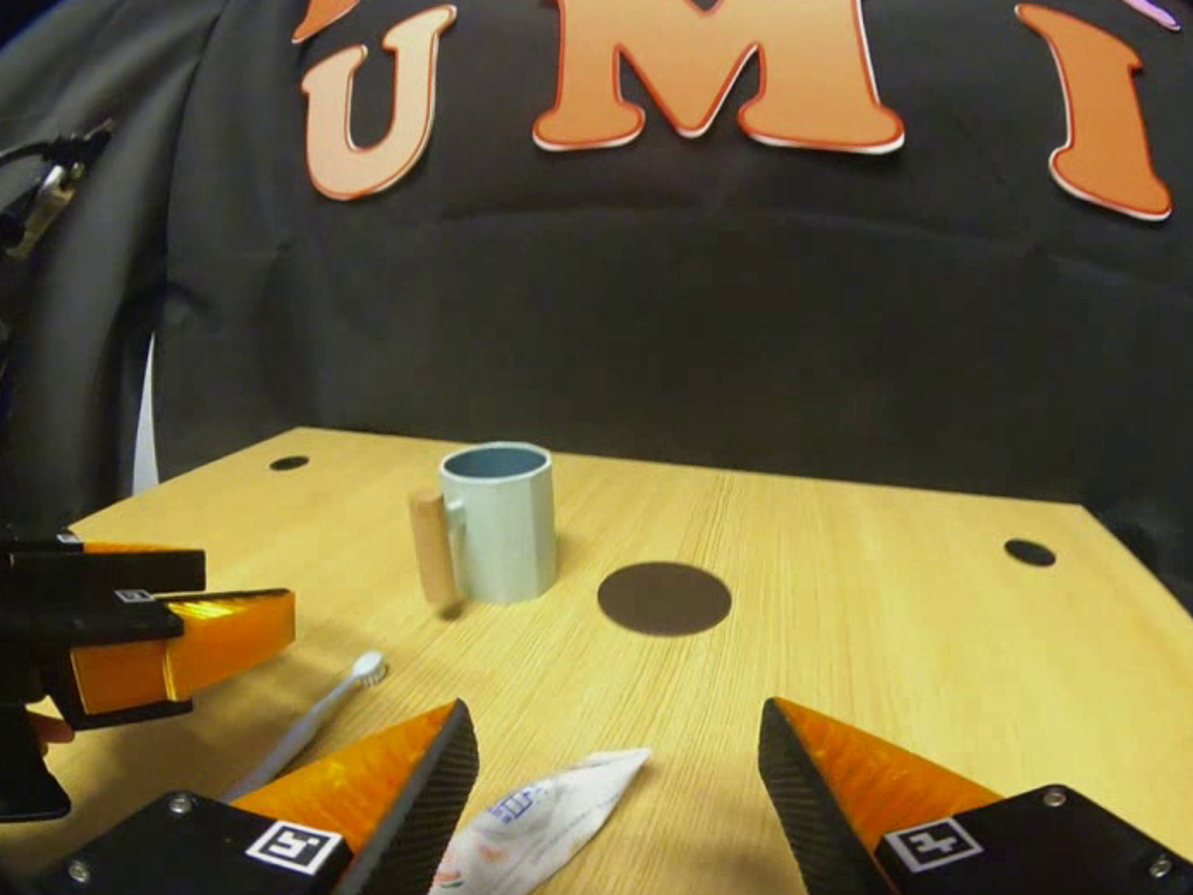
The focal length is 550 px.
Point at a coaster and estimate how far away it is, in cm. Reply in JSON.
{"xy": [664, 598], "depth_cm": 36.5}
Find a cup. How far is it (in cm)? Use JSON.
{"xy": [499, 521], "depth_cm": 34.0}
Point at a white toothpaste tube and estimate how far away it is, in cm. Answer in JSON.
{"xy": [521, 849], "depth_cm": 16.9}
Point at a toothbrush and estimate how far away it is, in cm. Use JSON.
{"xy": [306, 722], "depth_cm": 23.3}
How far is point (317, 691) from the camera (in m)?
0.267
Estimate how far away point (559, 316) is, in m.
0.572
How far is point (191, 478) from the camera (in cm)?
58.8
